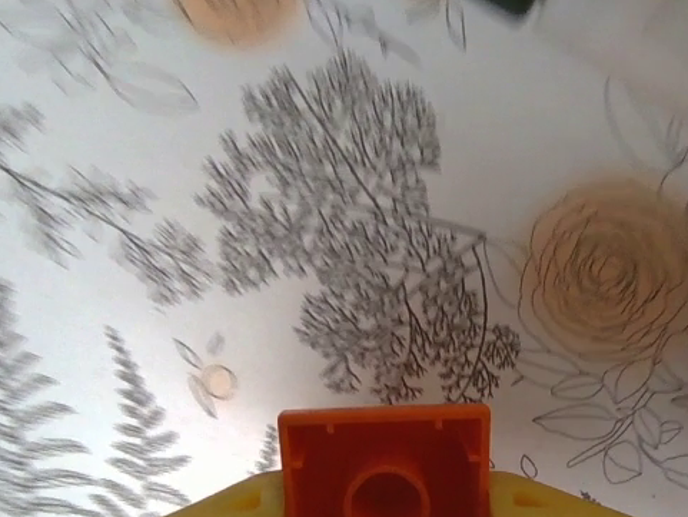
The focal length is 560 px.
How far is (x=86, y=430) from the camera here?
13.1 centimetres

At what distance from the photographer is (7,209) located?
13.4cm

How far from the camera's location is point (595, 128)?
0.120 meters

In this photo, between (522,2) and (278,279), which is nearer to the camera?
(522,2)

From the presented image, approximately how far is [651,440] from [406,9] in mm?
109

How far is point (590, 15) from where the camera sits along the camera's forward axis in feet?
0.395

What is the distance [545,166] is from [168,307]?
90mm

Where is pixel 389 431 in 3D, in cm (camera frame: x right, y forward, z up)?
(0.7, 8.3, -2.6)

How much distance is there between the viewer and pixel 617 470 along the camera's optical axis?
0.385 ft

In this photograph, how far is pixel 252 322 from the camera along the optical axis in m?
0.127

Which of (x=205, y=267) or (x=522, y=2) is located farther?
(x=205, y=267)

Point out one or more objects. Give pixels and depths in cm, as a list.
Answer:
- orange lego (382,497): 8.4 cm

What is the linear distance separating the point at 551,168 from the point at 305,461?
0.266 feet

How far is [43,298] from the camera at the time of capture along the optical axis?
133 mm

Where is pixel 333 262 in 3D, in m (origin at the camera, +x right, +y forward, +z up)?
(-0.002, 0.125, -0.001)

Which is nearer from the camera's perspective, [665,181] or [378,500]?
[378,500]

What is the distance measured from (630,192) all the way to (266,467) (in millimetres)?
102

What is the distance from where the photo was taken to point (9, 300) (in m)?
0.134
